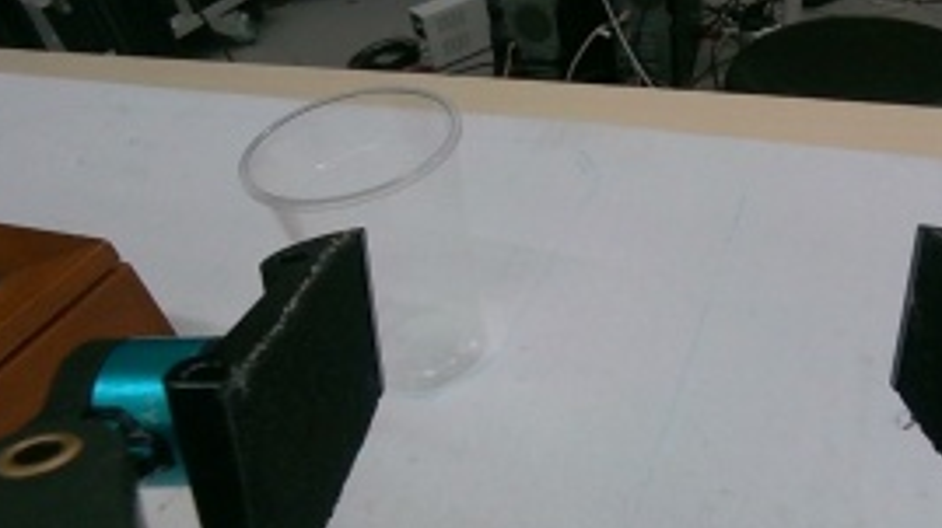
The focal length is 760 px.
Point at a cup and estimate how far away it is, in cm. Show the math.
Position in the image: (348, 166)
Edges: (316, 101), (485, 333)
Apparent size = sqrt((485 - 316)^2 + (333 - 101)^2) = 287 px
Real size ≈ 10.2 cm
Distance from the camera = focal length * real size / apparent size = 760 * 10.2 / 287 = 27.0 cm
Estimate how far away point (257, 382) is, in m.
0.078
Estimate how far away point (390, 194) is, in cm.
21.7
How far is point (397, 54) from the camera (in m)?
2.171
